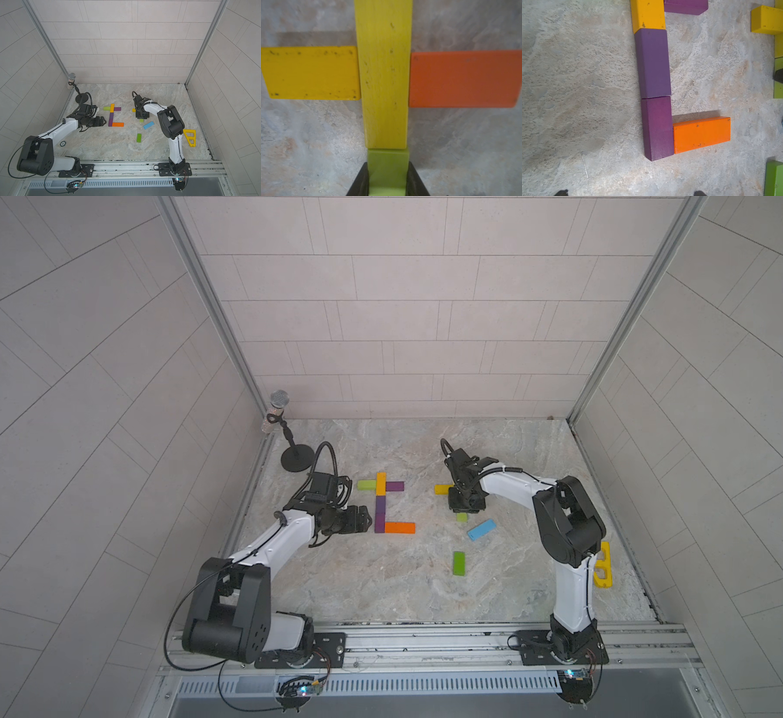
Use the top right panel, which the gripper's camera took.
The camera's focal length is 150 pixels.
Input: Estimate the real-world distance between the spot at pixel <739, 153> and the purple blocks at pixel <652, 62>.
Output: Best guess: 18.6 centimetres.
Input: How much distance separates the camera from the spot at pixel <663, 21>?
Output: Its depth is about 15.0 centimetres.
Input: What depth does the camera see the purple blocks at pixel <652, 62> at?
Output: I'd say 14.5 centimetres.
